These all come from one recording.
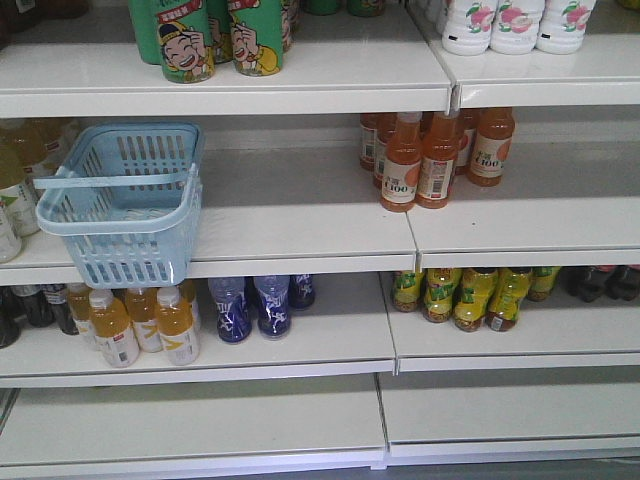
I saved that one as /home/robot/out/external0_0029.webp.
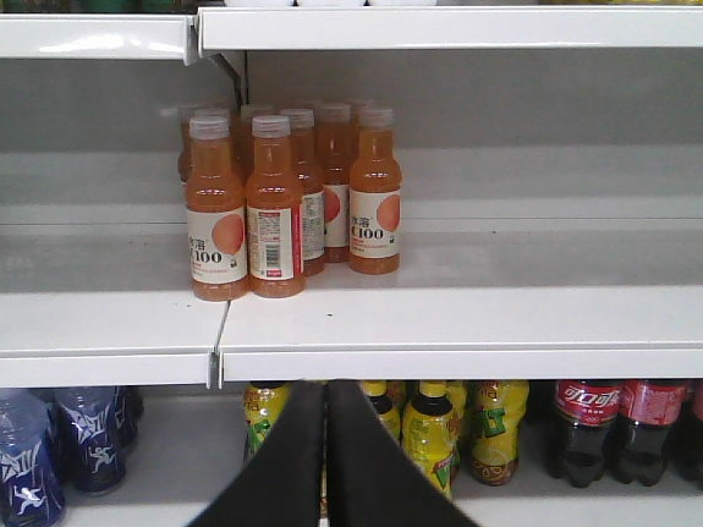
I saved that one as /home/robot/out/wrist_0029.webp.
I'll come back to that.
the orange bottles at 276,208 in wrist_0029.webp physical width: 0.056 metres
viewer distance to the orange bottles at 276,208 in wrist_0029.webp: 0.643 metres
